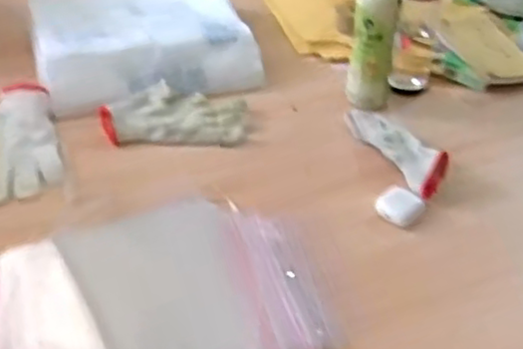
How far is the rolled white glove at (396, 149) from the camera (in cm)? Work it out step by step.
Endpoints: (345, 118), (444, 177)
Physical span ≈ 15.0 cm
Span in the image = √((444 − 345)² + (177 − 118)²) = 115 px
Focal length ≈ 700 px
Distance from the camera = focal length × physical span ÷ span in the image = 700 × 15.0 ÷ 115 = 91.3 cm
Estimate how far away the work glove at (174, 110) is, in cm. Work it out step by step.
Endpoints: (98, 113), (250, 115)
Physical span ≈ 20.2 cm
Span in the image = √((250 − 98)² + (115 − 113)²) = 152 px
Distance from the camera = focal length × physical span ÷ span in the image = 700 × 20.2 ÷ 152 = 93.0 cm
